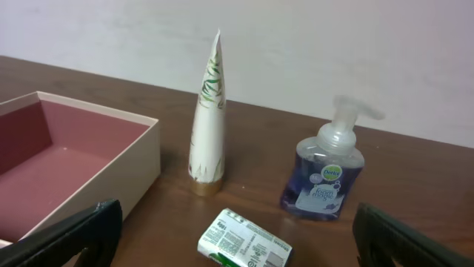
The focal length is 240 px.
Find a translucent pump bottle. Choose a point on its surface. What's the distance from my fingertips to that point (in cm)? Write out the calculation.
Where the fingertips would meet: at (234, 220), depth: about 9.5 cm
Translucent pump bottle: at (329, 159), depth: about 26.7 cm
Ahead = object depth - fingertip depth = 26.7 - 9.5 = 17.2 cm
Right of the fingertips: about 10.6 cm
Down from the fingertips: about -0.4 cm
Straight-line distance = sqrt(ahead^2 + right^2 + down^2) = sqrt(17.2^2 + 10.6^2 + (-0.4)^2) = 20.2 cm
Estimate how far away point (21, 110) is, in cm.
31.2
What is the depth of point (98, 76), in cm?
64.9
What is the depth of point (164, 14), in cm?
54.5
